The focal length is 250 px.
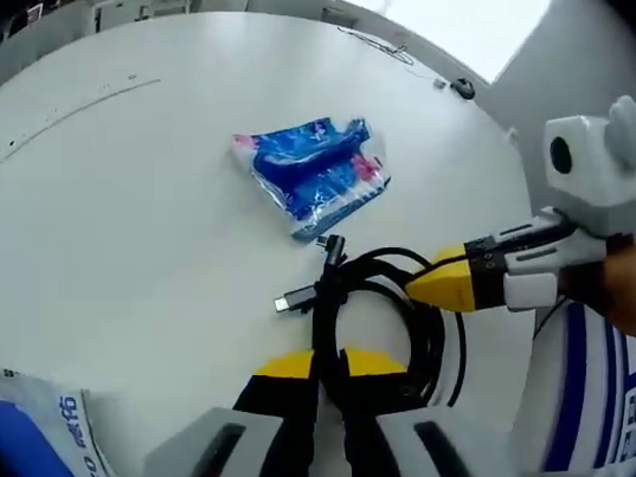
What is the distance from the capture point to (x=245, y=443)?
4.5 centimetres

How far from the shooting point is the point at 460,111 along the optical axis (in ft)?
2.241

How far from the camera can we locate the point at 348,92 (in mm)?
359

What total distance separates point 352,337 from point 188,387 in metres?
0.101

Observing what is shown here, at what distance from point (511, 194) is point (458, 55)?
5.923 feet

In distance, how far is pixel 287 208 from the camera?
6.42 inches

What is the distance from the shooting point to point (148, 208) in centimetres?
14.2

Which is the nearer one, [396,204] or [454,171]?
[396,204]

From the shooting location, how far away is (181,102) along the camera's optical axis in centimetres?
21.3

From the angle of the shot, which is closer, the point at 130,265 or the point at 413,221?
the point at 130,265

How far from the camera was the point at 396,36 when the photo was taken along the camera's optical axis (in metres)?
1.129

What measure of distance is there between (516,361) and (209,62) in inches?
22.27

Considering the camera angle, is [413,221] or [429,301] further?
[413,221]

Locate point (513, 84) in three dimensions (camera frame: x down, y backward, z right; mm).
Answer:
(-1180, -1169, 1458)

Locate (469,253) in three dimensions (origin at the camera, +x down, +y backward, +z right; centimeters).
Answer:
(1.0, -13.6, 9.5)

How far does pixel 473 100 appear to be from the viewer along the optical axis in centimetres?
148.2

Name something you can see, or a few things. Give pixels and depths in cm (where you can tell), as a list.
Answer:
- blue plastic tissue pack (314, 172): 19.2 cm
- coiled black cable (389, 314)
- white table (122, 231): 12.7 cm
- long white power strip (63, 113)

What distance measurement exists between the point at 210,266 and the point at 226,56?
37.5 cm
